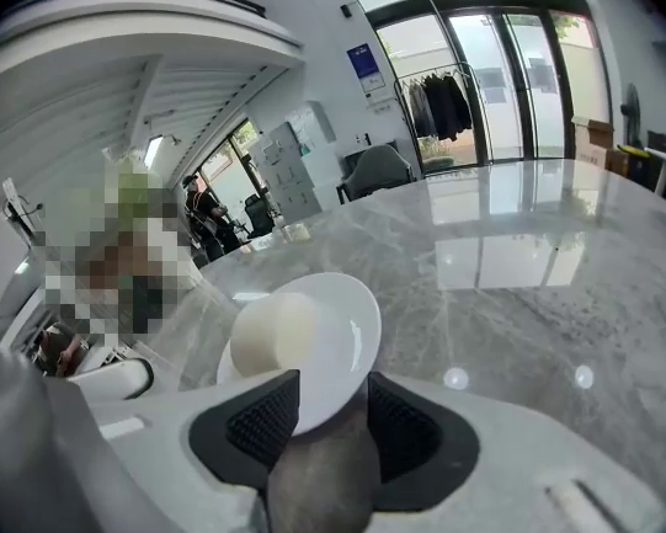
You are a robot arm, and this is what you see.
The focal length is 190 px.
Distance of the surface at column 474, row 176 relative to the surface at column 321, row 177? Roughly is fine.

2.6 metres

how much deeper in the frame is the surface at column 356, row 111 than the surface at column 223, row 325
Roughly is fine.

2.0 metres

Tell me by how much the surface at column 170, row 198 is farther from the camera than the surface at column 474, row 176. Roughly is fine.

4.1 metres

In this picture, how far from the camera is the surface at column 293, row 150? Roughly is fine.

2.6 metres

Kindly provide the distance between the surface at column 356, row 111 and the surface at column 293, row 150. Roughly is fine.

1.1 metres

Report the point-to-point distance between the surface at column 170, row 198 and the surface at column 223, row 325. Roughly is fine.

6.6 metres

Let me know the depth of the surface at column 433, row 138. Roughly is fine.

2.3 metres

